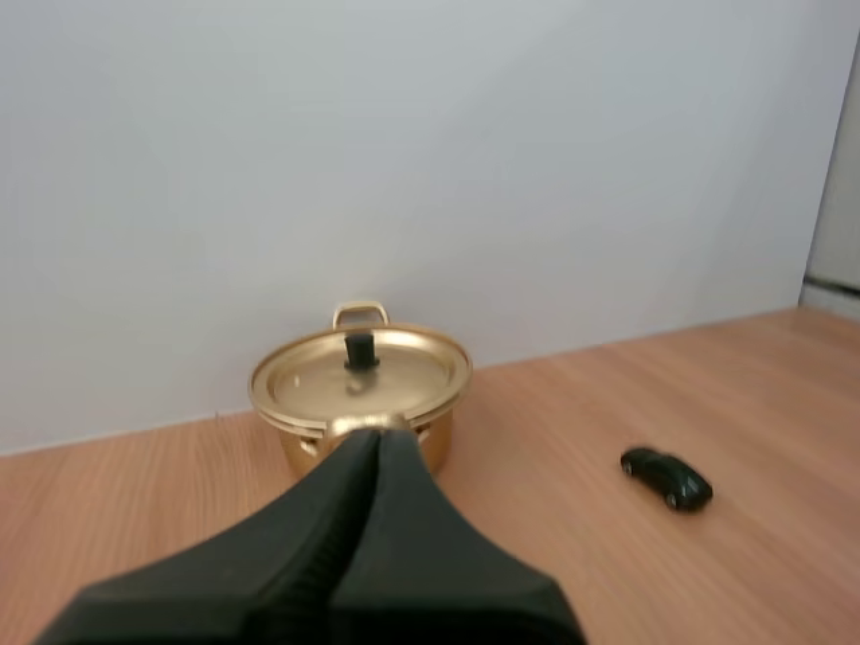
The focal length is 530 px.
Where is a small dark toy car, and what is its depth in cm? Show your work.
Location: (667, 479)
Edges: (631, 449), (704, 505)
Apparent size = sqrt((704 - 631)**2 + (505 - 449)**2) = 92 px
Real size ~ 6.2 cm
Distance from the camera = focal length * real size / apparent size = 530 * 6.2 / 92 = 35.7 cm
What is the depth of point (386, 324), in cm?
48.2
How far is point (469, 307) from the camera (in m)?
0.538
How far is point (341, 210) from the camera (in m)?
0.459
